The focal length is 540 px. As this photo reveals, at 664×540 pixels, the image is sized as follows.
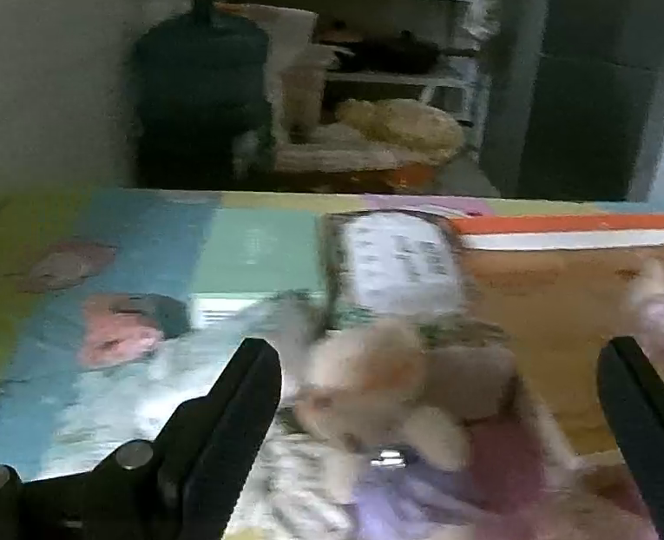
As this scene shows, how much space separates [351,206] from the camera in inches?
18.78

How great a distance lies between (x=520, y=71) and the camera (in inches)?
73.88

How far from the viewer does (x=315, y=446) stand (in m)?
0.217

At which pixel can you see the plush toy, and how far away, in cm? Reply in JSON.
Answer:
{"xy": [379, 379], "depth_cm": 19.7}

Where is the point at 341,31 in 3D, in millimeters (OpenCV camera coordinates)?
(12, -933, 1960)

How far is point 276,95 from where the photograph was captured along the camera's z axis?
133.1 cm

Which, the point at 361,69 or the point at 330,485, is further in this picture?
the point at 361,69

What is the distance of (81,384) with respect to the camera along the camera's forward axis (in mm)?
247

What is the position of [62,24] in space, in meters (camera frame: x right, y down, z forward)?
(-0.369, -0.296, 0.578)

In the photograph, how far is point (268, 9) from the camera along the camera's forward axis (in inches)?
47.91

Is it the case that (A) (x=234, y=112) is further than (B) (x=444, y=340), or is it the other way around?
(A) (x=234, y=112)

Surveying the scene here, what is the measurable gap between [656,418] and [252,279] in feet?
0.679

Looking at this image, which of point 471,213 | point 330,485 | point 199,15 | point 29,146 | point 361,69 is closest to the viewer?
point 330,485

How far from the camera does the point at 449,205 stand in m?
0.483

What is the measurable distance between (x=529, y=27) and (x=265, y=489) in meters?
2.007

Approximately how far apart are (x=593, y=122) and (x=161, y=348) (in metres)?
2.090

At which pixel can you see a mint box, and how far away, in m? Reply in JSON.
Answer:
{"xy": [249, 262], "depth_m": 0.273}

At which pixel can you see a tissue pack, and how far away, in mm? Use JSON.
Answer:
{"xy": [401, 266], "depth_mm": 283}

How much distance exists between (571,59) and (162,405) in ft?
6.519

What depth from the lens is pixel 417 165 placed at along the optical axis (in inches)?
41.97
